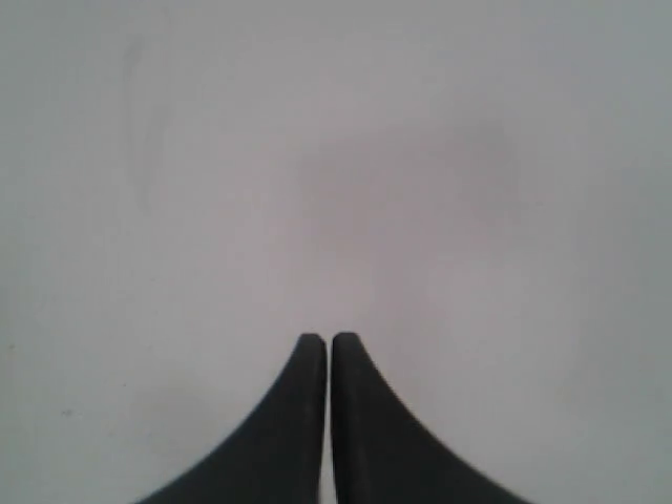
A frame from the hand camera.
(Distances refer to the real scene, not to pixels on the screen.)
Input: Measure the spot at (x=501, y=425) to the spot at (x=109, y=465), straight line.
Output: 19.6 inches.
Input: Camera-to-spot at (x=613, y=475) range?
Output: 23.2 inches.
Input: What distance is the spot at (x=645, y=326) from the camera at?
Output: 23.7 inches.
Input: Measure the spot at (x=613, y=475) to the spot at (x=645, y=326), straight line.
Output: 6.8 inches.
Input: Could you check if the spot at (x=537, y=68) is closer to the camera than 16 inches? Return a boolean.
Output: False
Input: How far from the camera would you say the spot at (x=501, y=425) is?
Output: 24.1 inches.
